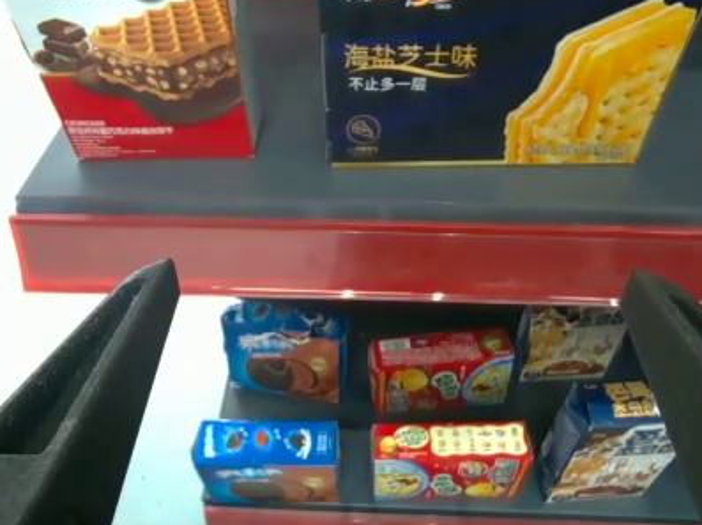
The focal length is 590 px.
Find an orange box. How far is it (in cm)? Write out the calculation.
Position in the image: (437, 460)
Edges: (374, 462), (533, 459)
Size in pixels = √((533 − 374)² + (462 − 459)²) = 159 px
Real size ≈ 14.8 cm
Depth = focal length × real size ÷ size in pixels = 590 × 14.8 ÷ 159 = 54.9 cm
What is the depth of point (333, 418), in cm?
64.6
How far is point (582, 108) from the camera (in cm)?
27.9
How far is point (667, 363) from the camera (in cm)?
11.1
